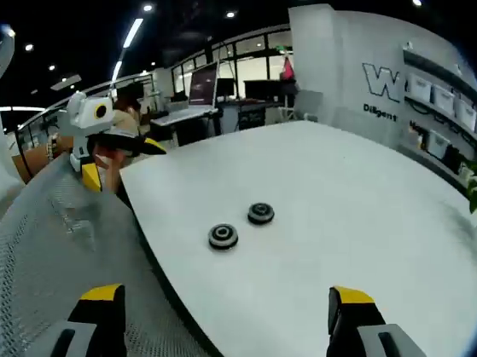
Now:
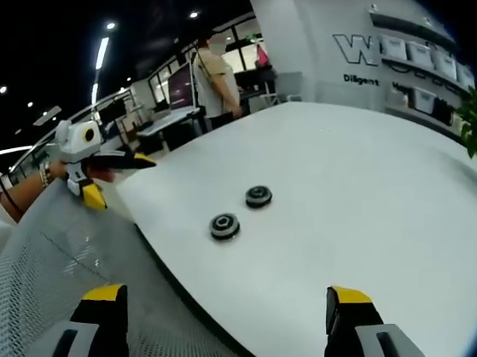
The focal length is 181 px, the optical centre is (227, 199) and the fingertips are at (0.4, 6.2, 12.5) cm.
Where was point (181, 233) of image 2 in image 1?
[179, 240]
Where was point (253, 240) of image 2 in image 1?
[249, 255]
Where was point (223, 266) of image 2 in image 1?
[219, 277]
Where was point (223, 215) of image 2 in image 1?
[224, 226]
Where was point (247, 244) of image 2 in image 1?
[243, 258]
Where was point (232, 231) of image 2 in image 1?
[230, 243]
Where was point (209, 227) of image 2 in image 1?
[208, 235]
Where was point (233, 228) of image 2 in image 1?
[231, 240]
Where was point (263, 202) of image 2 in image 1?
[264, 220]
